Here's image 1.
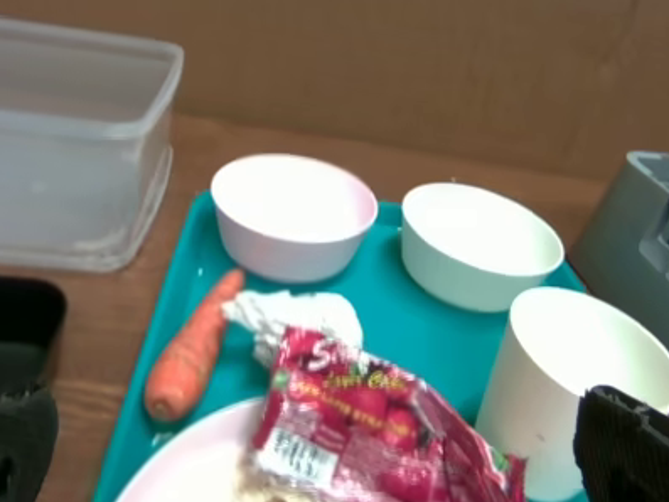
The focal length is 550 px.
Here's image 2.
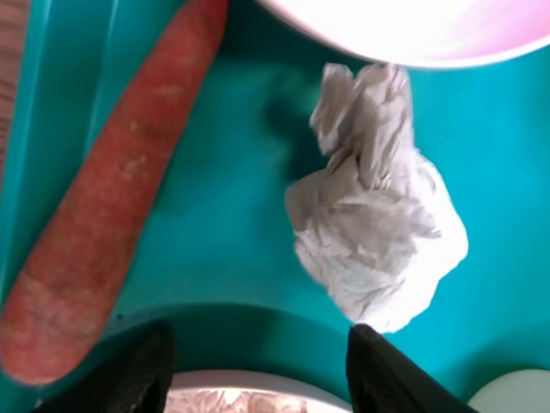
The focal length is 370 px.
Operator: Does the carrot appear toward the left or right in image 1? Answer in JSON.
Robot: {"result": "left"}
